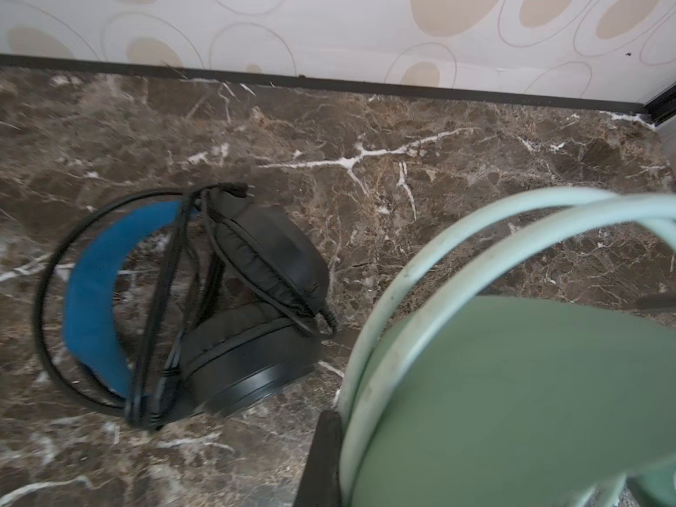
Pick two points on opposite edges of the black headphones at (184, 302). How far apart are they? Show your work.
Physical span: about 22.3 cm
Endpoints: (33, 331), (329, 276)
Span in the image = sqrt((329 - 33)^2 + (331 - 276)^2) = 301 px
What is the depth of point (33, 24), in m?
0.301
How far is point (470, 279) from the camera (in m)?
0.063
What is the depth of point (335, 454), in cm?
7.5
